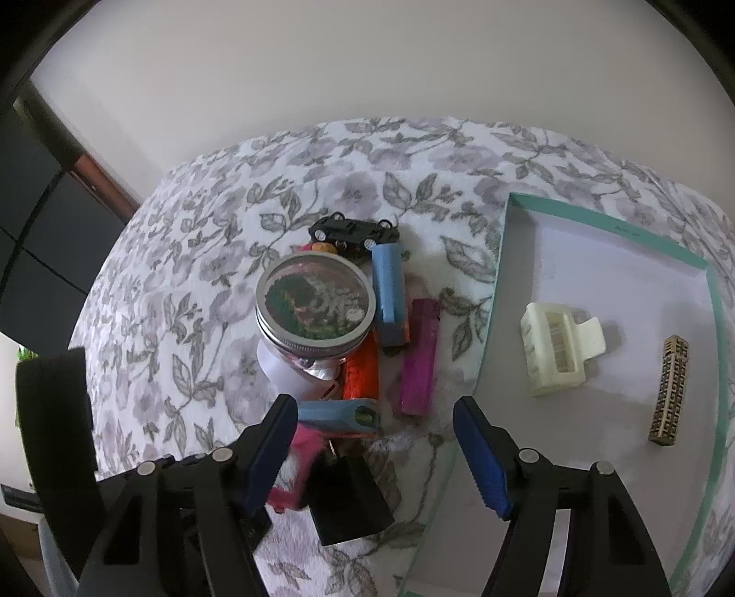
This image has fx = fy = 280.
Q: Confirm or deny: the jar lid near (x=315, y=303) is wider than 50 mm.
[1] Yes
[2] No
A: [1]
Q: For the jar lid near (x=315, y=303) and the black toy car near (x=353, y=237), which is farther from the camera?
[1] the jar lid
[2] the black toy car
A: [2]
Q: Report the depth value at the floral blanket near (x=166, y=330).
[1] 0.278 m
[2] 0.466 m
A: [1]
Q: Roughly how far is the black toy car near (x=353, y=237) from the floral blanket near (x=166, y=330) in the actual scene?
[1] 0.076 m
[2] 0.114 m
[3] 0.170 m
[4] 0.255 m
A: [4]
